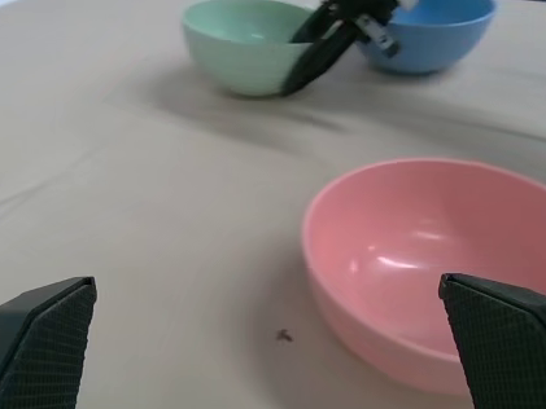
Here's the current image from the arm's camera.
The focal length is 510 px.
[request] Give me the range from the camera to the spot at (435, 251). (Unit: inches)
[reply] From the viewpoint of this photo, the spot at (435, 251) is 11.8 inches away.
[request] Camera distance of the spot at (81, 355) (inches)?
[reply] Relative to the camera, the spot at (81, 355) sits at a depth of 3.5 inches.
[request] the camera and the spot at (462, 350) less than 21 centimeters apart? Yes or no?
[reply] yes
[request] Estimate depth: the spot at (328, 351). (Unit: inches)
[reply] The camera sees the spot at (328, 351) at a depth of 9.8 inches.
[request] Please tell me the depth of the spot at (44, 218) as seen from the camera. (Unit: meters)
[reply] The camera is separated from the spot at (44, 218) by 0.341 meters.
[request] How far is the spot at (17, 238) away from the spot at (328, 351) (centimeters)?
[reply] The spot at (328, 351) lies at a distance from the spot at (17, 238) of about 21.7 centimeters.
